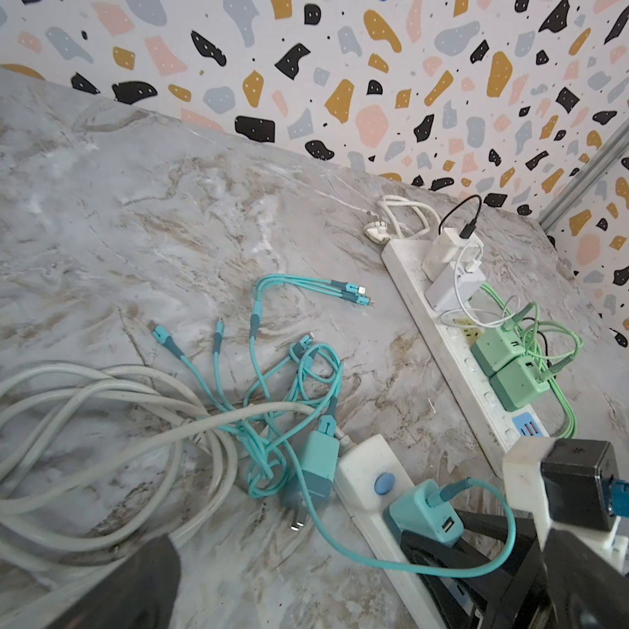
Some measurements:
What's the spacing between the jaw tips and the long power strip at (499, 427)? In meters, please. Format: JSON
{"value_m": 0.324}

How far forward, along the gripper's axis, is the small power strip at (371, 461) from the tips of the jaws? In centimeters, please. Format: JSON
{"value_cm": 16.5}

